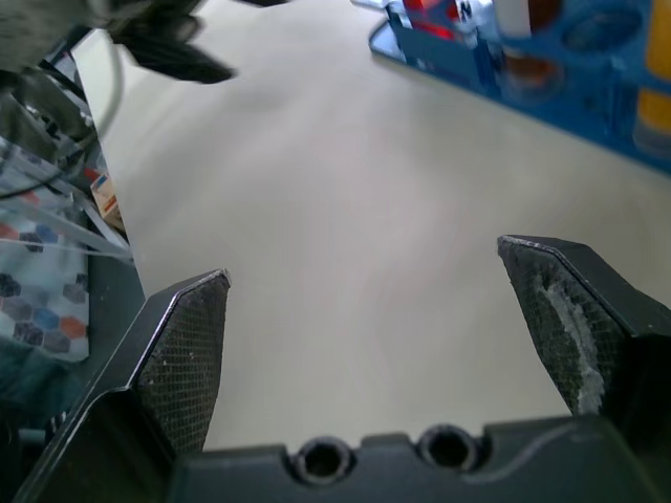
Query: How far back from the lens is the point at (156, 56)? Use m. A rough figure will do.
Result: 0.26
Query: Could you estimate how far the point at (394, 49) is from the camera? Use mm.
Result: 293
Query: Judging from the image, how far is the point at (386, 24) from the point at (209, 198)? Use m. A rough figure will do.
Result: 0.19
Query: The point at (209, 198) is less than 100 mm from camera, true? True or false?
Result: false
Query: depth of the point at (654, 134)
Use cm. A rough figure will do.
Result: 17
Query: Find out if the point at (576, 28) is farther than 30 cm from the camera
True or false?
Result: false
